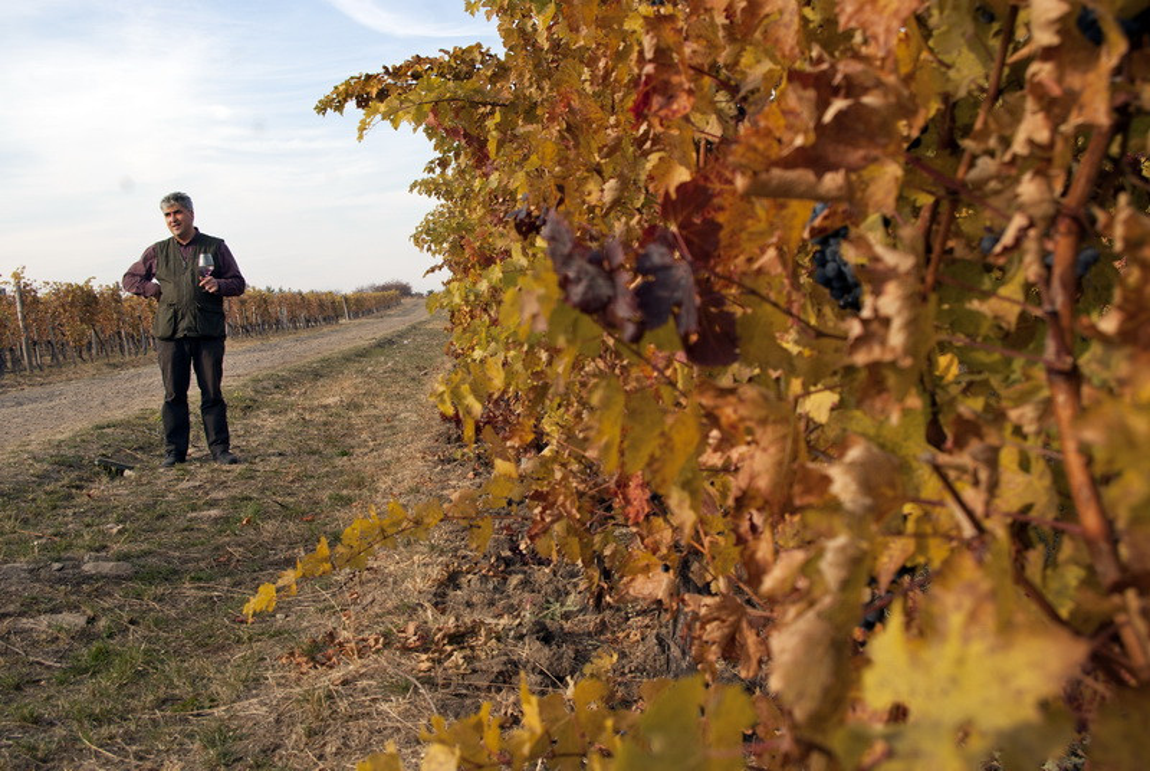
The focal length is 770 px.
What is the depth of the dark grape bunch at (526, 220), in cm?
283.4
